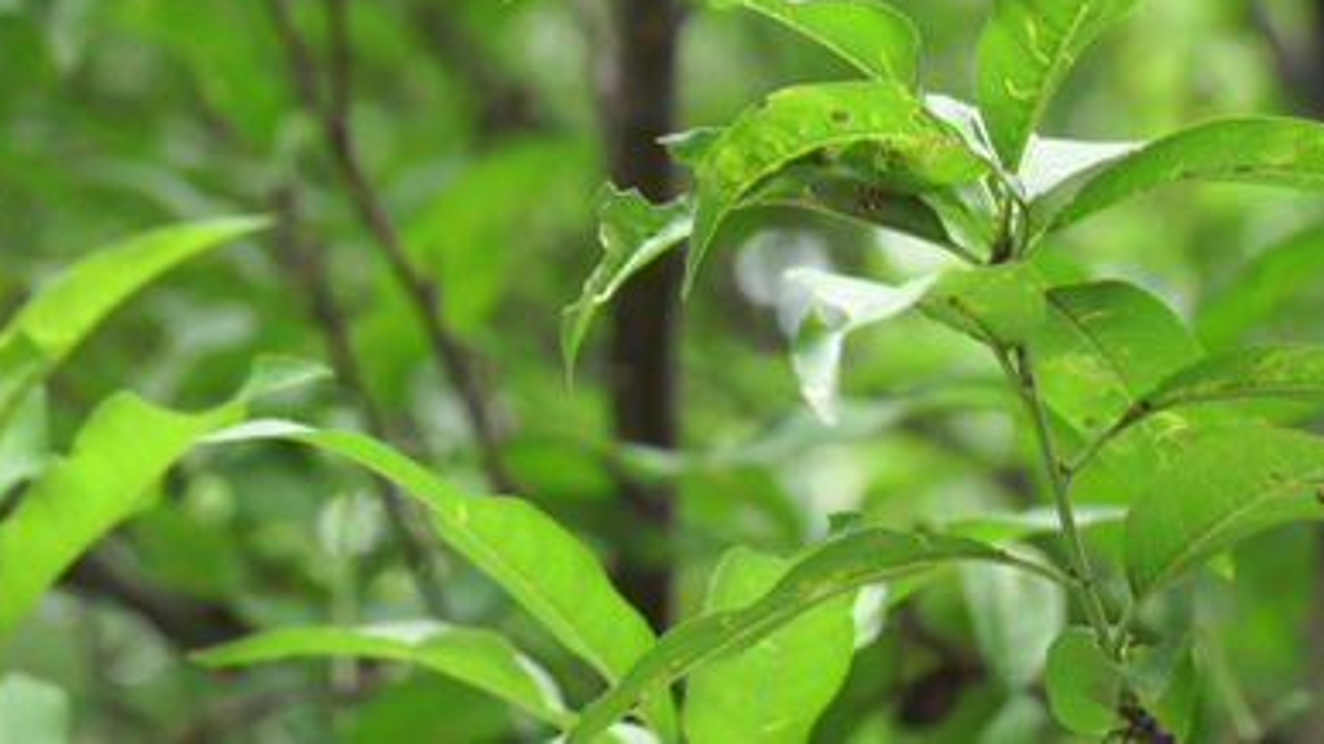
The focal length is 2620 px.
How far does the plant stem @ (x=1058, y=495) lie from the point of view of this shot? No need to be exact. Tell me briefly. -> Around 39 cm.
How far does the camera sit from the twig @ (x=355, y=180)? No need to be exact. Tell me briefly. -> Approximately 64 cm.
